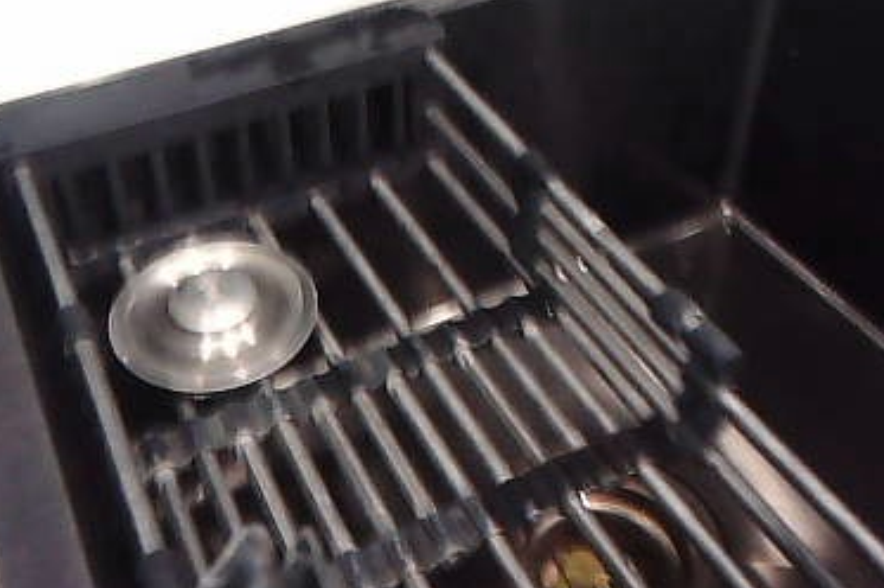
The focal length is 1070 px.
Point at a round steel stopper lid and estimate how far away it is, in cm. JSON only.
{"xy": [212, 314], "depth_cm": 43.9}
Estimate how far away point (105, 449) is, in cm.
34.5
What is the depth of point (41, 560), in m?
0.298
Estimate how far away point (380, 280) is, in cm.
49.2
